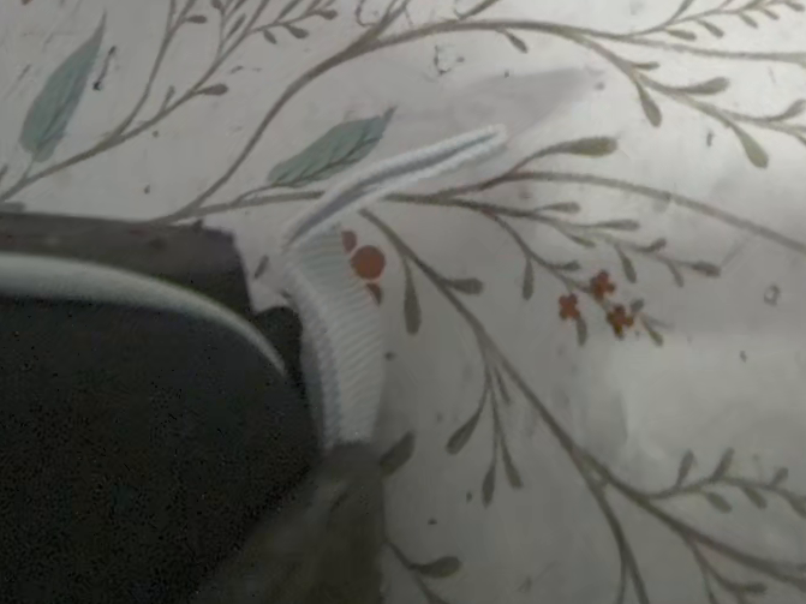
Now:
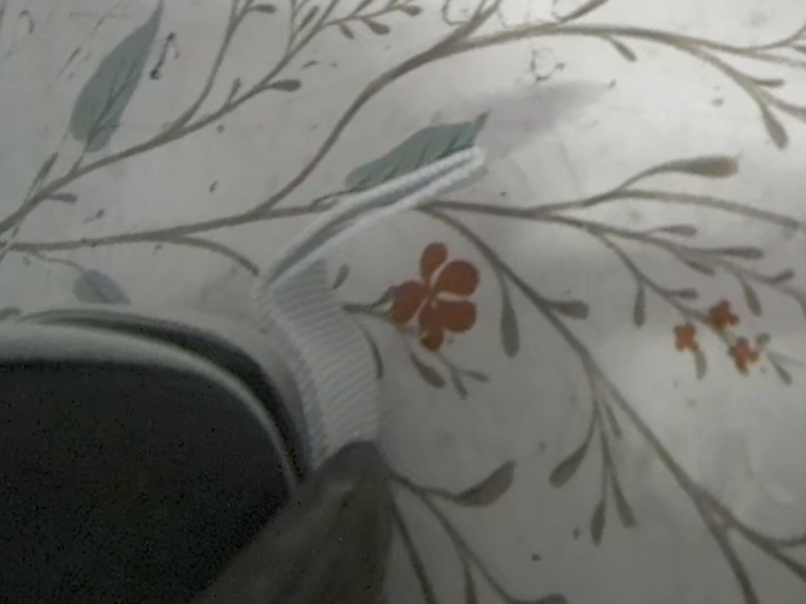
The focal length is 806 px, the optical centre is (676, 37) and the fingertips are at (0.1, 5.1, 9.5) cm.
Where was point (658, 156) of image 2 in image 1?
[547, 139]
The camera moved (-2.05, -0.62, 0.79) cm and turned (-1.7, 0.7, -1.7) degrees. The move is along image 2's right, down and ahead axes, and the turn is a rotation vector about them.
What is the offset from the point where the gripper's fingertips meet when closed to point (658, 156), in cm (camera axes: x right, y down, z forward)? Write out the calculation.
In image 1: (547, 139)
Lens distortion: small
With the camera's turn undone = (547, 139) rotated by (1.7, -0.7, 1.7) degrees = (535, 111)
Disparity in x = 535 − 658 = -123 px
Pixels from centre = 535 − 676 = -141 px
Depth = (focal length × move right − pixels from centre × move ahead) ÷ disparity = (806 × (-2.05) − (-141) × 0.79) ÷ (-123) = (-1652.3 − (-111.39)) ÷ (-123) = -1540.91 ÷ (-123) = 12.5 cm
Right of the camera = (x − centre x) × depth ÷ focal length = (658 − 676) × 12.5 ÷ 806 = -0.3 cm
Down from the camera = (y − centre y) × depth ÷ focal length = (156 − 37) × 12.5 ÷ 806 = 1.8 cm
From the fingertips = (right, down, depth) − fingertips = (-0.3, 1.8, 12.5) − (0.1, 5.1, 9.5) = (-0.4, -3.3, 3.0) cm
Between the fingers? no
